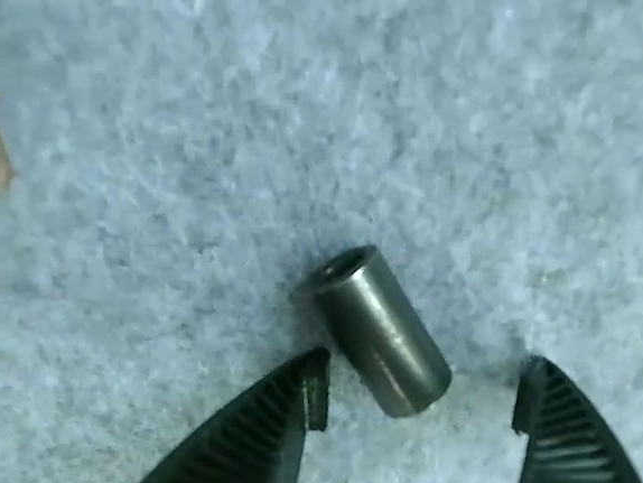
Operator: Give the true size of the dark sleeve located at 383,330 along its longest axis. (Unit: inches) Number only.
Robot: 1.5
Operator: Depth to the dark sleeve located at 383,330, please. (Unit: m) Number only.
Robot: 0.099
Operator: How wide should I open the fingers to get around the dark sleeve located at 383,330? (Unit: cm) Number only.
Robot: 1.7
